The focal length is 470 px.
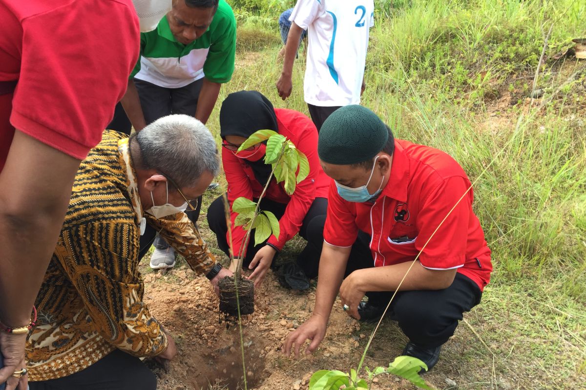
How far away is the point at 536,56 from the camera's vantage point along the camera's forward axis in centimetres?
454

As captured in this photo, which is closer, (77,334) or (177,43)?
(77,334)

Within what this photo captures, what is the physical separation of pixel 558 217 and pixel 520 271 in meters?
0.43

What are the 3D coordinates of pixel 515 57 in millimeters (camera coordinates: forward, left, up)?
(4723, -2246, 1390)

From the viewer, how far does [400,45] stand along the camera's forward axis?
5.24 meters

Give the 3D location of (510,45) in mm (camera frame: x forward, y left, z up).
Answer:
(4840, -2241, 1545)

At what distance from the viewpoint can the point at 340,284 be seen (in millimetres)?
2518

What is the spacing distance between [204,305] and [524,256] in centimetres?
197

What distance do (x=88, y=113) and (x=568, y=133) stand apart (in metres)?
3.61

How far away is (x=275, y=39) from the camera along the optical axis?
289 inches

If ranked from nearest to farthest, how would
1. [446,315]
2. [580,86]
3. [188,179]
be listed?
[188,179], [446,315], [580,86]

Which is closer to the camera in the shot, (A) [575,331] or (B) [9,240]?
(B) [9,240]

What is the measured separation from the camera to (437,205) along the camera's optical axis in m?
1.88

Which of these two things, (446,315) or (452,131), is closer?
(446,315)

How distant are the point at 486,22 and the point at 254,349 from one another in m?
4.41

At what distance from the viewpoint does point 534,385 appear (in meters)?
2.17

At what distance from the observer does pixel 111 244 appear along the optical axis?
1630 mm

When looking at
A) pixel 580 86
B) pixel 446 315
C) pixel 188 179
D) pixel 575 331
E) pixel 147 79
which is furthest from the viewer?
pixel 580 86

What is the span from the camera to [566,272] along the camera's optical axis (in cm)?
279

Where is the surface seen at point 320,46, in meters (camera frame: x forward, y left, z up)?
(3.25, -0.19, 1.03)

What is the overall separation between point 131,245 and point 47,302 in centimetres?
41

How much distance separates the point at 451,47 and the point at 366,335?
12.4ft

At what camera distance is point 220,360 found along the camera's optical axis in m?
2.53
